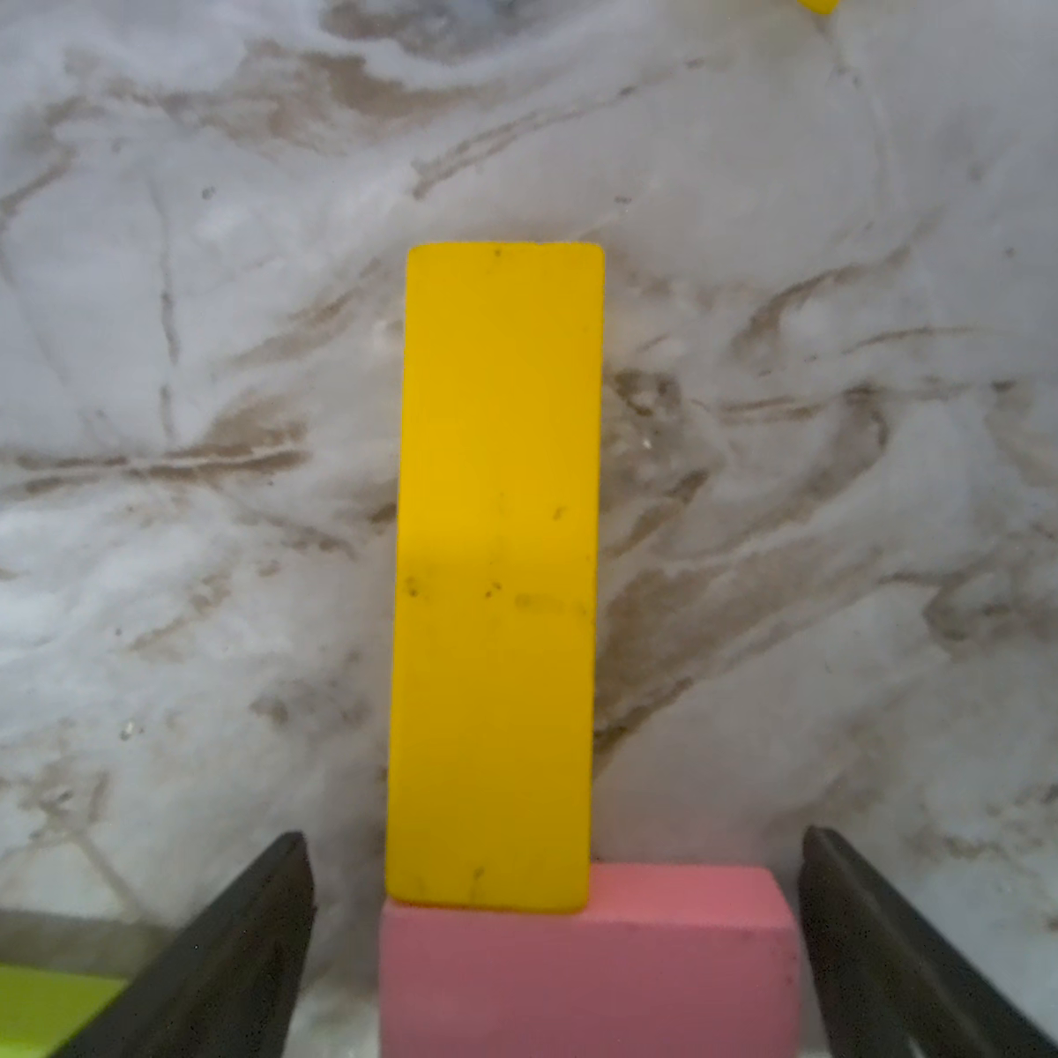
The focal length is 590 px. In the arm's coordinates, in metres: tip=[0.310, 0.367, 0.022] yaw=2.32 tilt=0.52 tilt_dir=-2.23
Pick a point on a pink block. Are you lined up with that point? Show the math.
Pink block: pixel (656, 975)
Where the gripper would land: (562, 864)
Error right in the image ≈ 0.014 m
Error up in the image ≈ -0.009 m
Image right, in the arm's axes = (cos(yaw), sin(yaw)) = (cos(2.32), sin(2.32)) = (-0.681, 0.732)
Image up, in the arm's axes = (-sin(yaw), cos(yaw)) = (-0.732, -0.681)
Move = error right × image right + error up × image up = 0.014 × (-0.681, 0.732) + (-0.009) × (-0.732, -0.681) = (-0.003, 0.016) m
New position = tip + move = (0.310, 0.367) + (-0.003, 0.016) = (0.307, 0.383) m
Length of the move = √((-0.003)² + 0.016²) = 0.016 m
Lined up (within 0.02 m)? 0.016 < 0.02, so yes
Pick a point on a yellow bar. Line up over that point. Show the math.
Yellow bar: pixel (492, 714)
Where the gripper would land: (562, 864)
Error right in the image ≈ -0.009 m
Error up in the image ≈ 0.024 m
Image right, in the arm's axes = (cos(yaw), sin(yaw)) = (cos(2.32), sin(2.32)) = (-0.681, 0.732)
Image up, in the arm's axes = (-sin(yaw), cos(yaw)) = (-0.732, -0.681)
Move = error right × image right + error up × image up = -0.009 × (-0.681, 0.732) + 0.024 × (-0.732, -0.681) = (-0.011, -0.023) m
New position = tip + move = (0.310, 0.367) + (-0.011, -0.023) = (0.299, 0.344) m
Length of the move = √((-0.011)² + (-0.023)²) = 0.025 m
Lined up before the move (within 0.02 m)? 0.025 ≥ 0.02, so no
